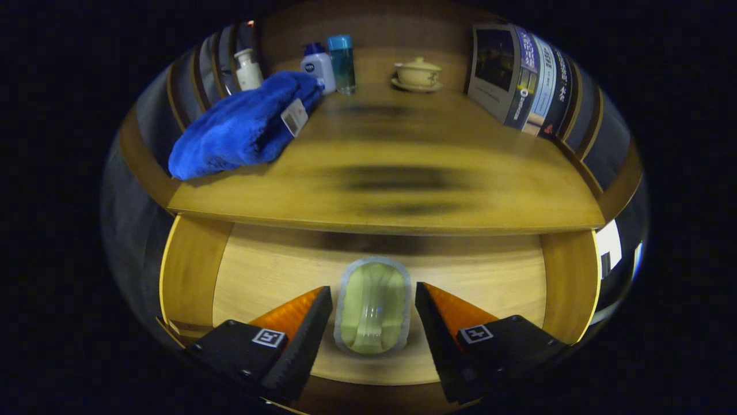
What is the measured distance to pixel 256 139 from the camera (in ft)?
0.39

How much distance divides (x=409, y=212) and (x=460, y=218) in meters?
0.04

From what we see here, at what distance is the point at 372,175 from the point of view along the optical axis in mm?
141

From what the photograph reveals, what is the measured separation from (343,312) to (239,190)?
0.558 feet

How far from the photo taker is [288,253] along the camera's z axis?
0.24m

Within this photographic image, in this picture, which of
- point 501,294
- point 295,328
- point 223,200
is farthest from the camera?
point 501,294

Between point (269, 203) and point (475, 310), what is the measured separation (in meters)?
0.17

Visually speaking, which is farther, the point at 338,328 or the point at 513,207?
the point at 338,328

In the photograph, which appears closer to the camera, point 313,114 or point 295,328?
point 295,328

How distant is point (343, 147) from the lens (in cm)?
16.5

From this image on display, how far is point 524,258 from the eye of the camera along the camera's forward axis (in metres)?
0.21

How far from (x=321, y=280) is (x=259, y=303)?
108 mm

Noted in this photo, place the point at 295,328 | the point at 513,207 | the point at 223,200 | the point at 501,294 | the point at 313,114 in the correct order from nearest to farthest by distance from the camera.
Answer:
the point at 295,328 < the point at 513,207 < the point at 223,200 < the point at 501,294 < the point at 313,114

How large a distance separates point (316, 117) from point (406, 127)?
12.2 cm

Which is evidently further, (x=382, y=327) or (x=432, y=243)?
(x=432, y=243)

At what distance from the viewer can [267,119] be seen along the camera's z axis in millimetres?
125

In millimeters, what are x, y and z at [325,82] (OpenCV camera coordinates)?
(-85, -272, 247)

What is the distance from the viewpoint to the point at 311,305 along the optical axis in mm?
111

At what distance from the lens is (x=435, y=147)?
159 millimetres

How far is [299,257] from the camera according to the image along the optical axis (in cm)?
24.1

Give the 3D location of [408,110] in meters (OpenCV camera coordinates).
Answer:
(0.047, -0.158, 0.211)

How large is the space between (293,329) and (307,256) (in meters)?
0.17

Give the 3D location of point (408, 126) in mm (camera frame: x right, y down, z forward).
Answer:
(39, -112, 184)
